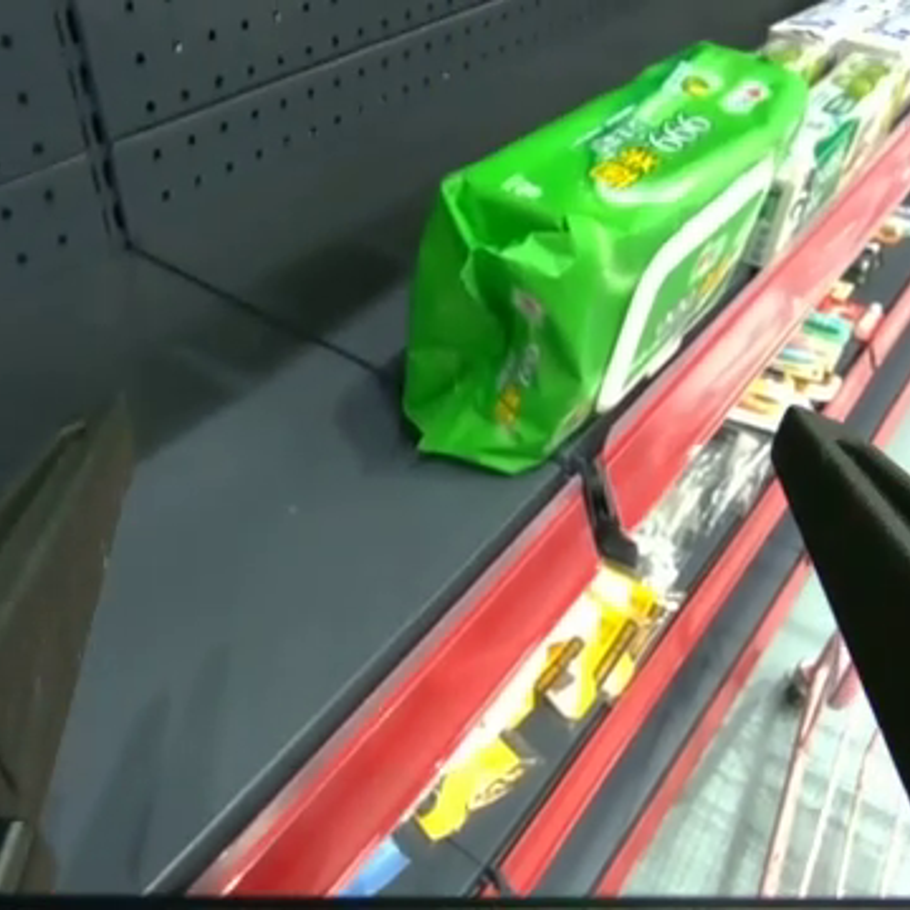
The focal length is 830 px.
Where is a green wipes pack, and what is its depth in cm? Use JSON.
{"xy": [592, 226], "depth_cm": 25.3}
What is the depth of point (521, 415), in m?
0.306
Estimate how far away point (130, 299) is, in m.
0.431
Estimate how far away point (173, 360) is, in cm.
39.1
